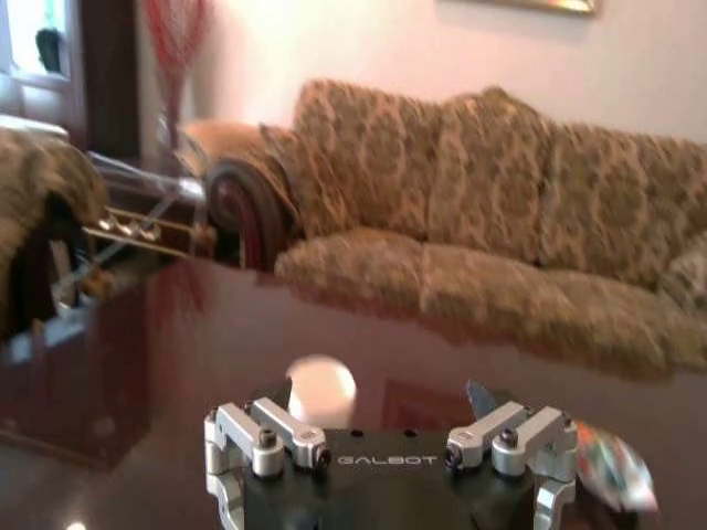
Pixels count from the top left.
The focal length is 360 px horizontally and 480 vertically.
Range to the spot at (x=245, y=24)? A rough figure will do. 209 cm.
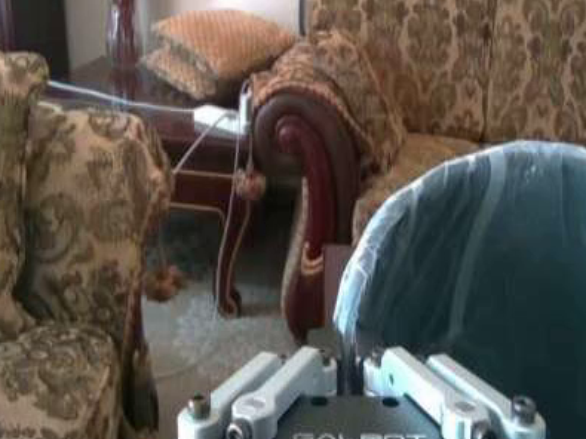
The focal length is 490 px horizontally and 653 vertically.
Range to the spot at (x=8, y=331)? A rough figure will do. 83 cm.
